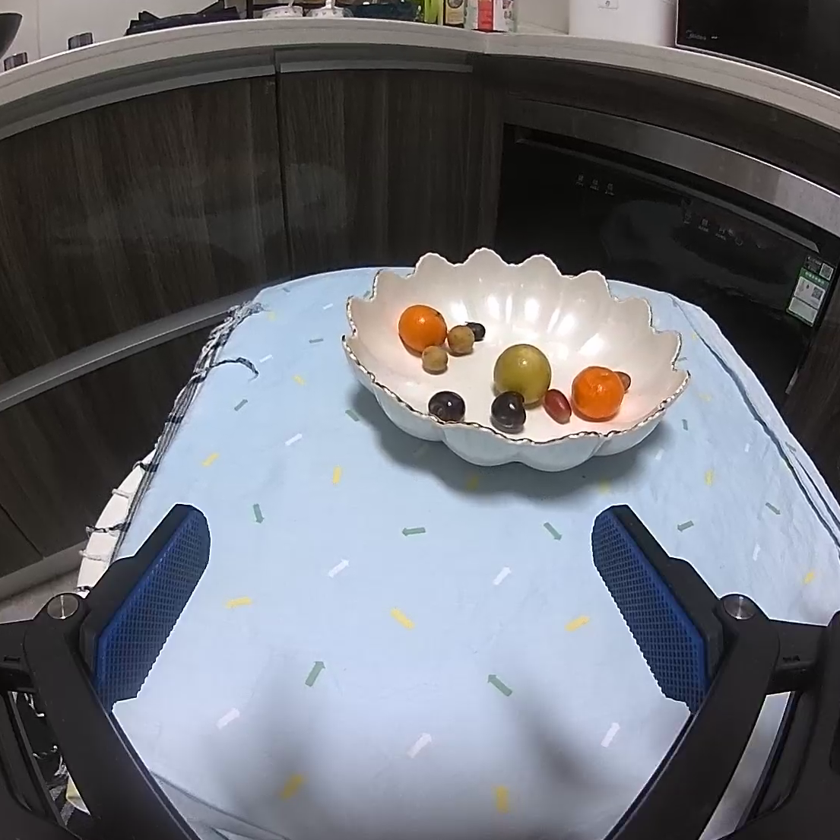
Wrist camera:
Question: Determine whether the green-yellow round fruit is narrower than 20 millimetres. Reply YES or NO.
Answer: NO

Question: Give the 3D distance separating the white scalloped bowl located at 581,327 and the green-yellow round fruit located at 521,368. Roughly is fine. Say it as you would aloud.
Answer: one hundred twenty-six millimetres

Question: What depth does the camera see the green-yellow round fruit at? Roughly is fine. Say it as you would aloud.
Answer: three hundred fifty-seven millimetres

